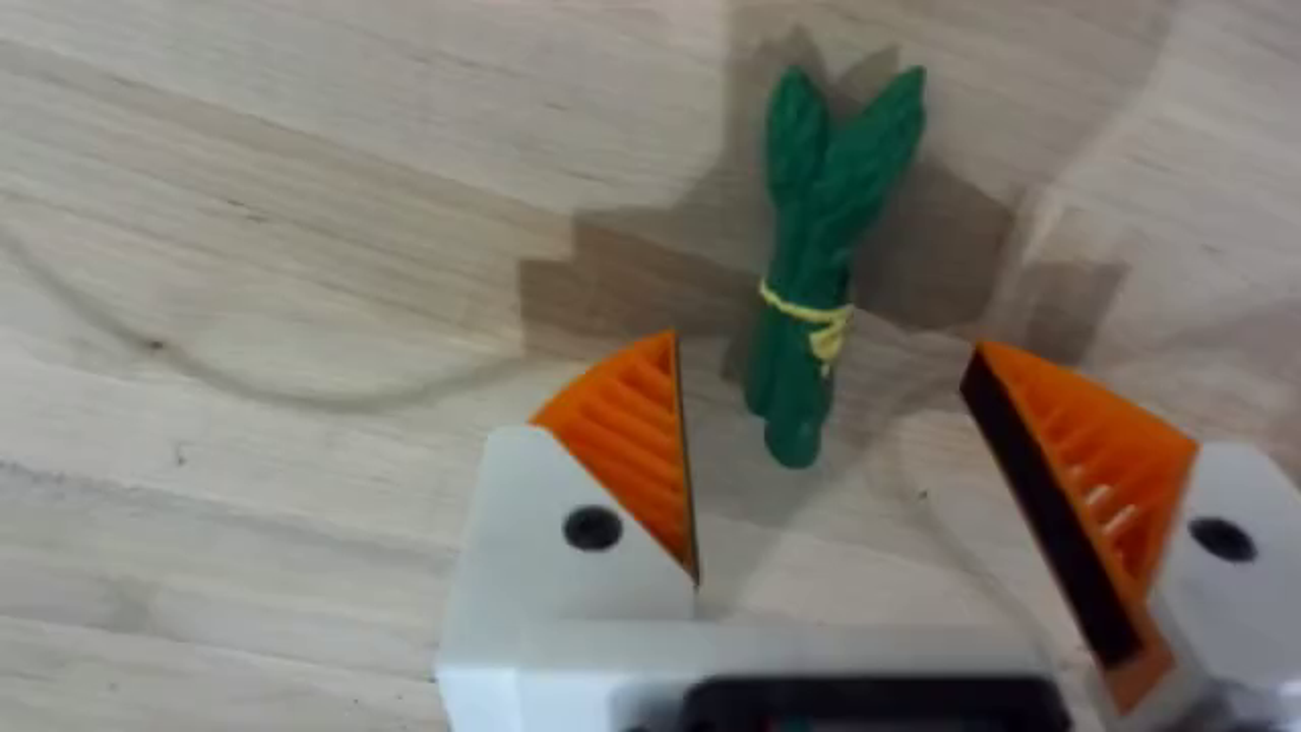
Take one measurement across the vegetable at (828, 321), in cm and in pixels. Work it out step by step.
Actual size ≈ 8.8 cm
Opposite edges: (818, 454), (844, 121)
Size in the image = √((844 − 818)² + (454 − 121)²) = 334 px
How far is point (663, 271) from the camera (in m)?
0.195
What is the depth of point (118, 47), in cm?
16.0
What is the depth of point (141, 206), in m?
0.181
